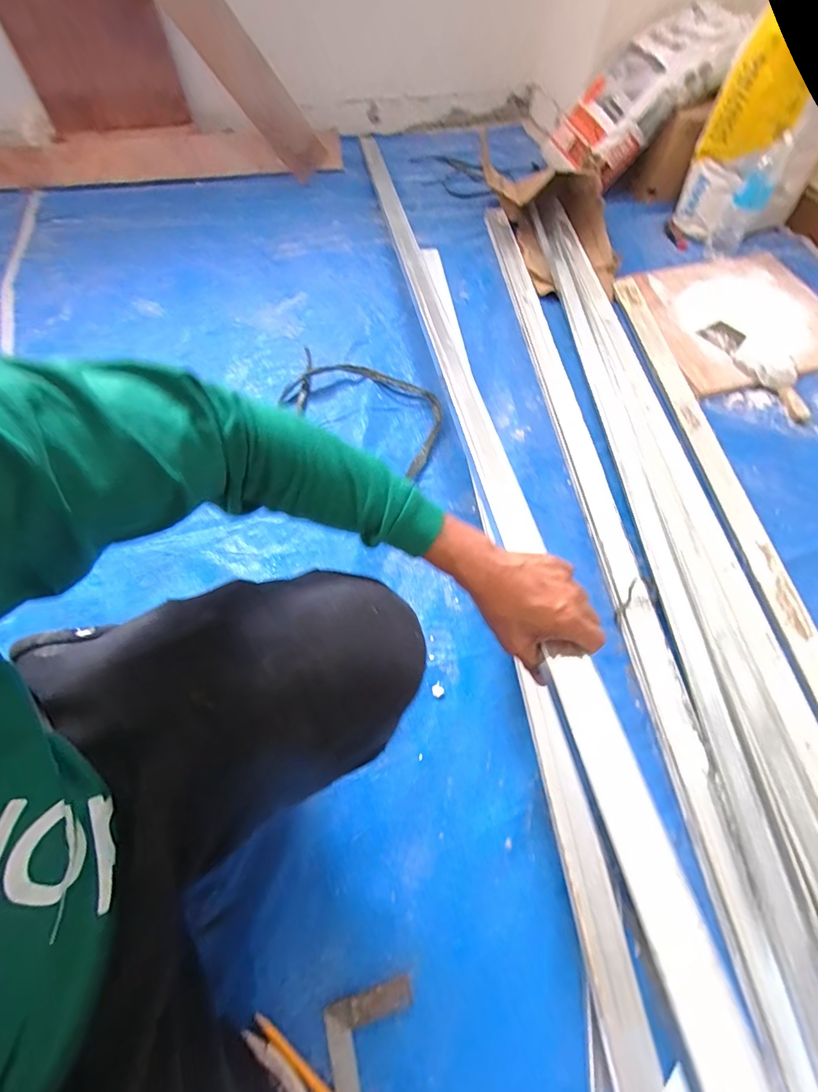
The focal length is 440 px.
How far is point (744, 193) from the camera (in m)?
1.049
